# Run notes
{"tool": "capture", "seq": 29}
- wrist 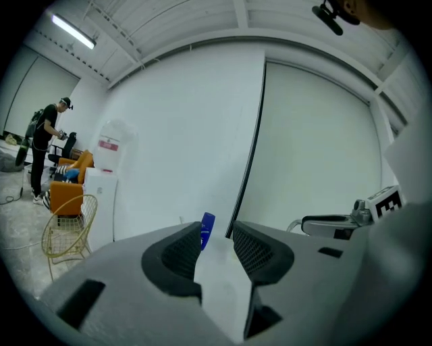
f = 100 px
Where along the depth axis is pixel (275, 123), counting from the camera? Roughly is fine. Around 63cm.
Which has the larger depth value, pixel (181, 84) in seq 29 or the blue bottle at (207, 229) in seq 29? Pixel (181, 84) in seq 29.
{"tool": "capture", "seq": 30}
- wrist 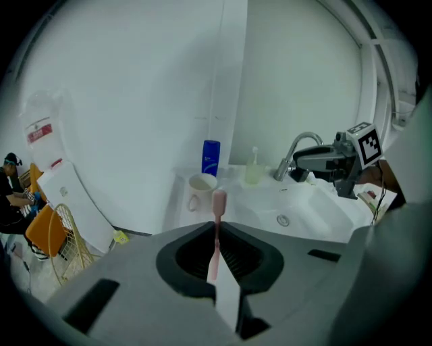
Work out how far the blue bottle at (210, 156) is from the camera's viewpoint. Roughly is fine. Around 32cm.
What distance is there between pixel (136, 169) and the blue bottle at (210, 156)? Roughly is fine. Around 39cm.
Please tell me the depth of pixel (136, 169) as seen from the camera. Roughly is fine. Around 42cm.
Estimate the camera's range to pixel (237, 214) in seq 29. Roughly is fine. Around 60cm.
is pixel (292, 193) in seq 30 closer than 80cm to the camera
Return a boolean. True
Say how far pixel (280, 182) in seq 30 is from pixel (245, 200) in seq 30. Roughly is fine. Around 21cm.
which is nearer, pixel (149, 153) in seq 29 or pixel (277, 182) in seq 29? Pixel (277, 182) in seq 29.
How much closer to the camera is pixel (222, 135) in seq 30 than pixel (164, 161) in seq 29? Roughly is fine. 24cm.
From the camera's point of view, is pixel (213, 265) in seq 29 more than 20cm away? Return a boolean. True
